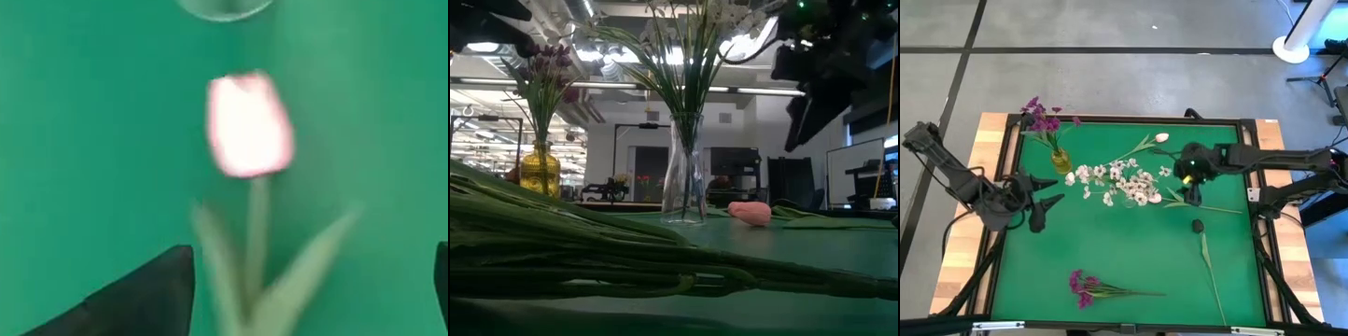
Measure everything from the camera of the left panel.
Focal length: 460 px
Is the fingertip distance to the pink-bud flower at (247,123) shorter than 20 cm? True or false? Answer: True.
